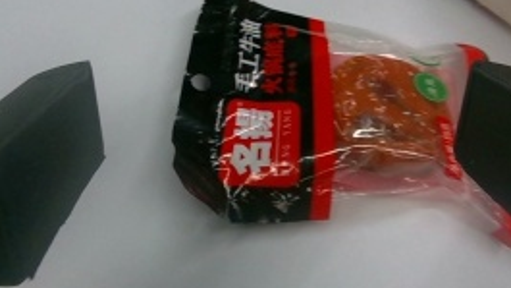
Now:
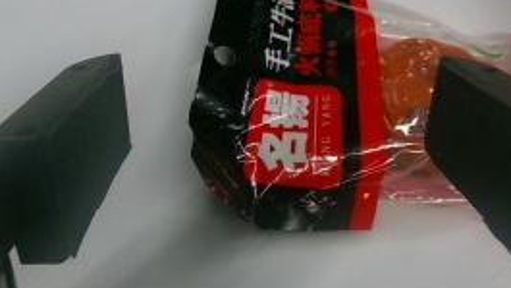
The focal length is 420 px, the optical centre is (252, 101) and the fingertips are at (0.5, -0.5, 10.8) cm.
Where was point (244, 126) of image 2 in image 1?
[218, 140]
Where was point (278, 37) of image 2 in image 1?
[246, 63]
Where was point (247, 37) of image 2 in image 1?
[219, 65]
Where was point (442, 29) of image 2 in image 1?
[391, 45]
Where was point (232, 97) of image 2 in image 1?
[207, 116]
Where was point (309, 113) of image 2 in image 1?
[273, 125]
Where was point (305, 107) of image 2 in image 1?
[270, 120]
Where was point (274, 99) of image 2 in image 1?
[243, 115]
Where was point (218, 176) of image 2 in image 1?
[198, 183]
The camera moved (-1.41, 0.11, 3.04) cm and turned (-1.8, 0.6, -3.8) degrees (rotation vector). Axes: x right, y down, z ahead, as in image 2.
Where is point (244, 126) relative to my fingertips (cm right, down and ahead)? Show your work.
In image 1: (218, 140)
Lens distortion: small
With the camera's turn undone = (218, 140) rotated by (1.8, -0.6, 3.8) degrees = (212, 124)
Parallax in x = 212 - 244 = -32 px
Pixels from centre = 212 - 252 = -40 px
Depth = (focal length * move right - pixels from centre * move ahead) / parallax = (420 * (-1.41) - (-40) * 3.04) / (-32) = (-592.2 - (-121.6)) / (-32) = -470.6 / (-32) = 14.7 cm
Right of the camera = (x - centre x) * depth / focal length = (244 - 252) * 14.7 / 420 = -0.3 cm
Down from the camera = (y - centre y) * depth / focal length = (126 - 101) * 14.7 / 420 = 0.9 cm
From the fingertips = (right, down, depth) - fingertips = (-0.3, 0.9, 14.7) - (0.5, -0.5, 10.8) = (-0.8, 1.4, 3.9) cm
Would the fingertips close on that exact spot? no
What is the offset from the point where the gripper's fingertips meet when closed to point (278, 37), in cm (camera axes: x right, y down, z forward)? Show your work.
In image 1: (246, 63)
Lens distortion: small
With the camera's turn undone = (246, 63) rotated by (1.8, -0.6, 3.8) degrees = (245, 49)
Parallax in x = 245 - 278 = -33 px
Pixels from centre = 245 - 252 = -7 px
Depth = (focal length * move right - pixels from centre * move ahead) / parallax = (420 * (-1.41) - (-7) * 3.04) / (-33) = (-592.2 - (-21.28)) / (-33) = -570.92 / (-33) = 17.3 cm
Right of the camera = (x - centre x) * depth / focal length = (278 - 252) * 17.3 / 420 = 1.1 cm
Down from the camera = (y - centre y) * depth / focal length = (37 - 101) * 17.3 / 420 = -2.6 cm
From the fingertips = (right, down, depth) - fingertips = (1.1, -2.6, 17.3) - (0.5, -0.5, 10.8) = (0.6, -2.1, 6.5) cm
Would the fingertips close on that exact spot? no
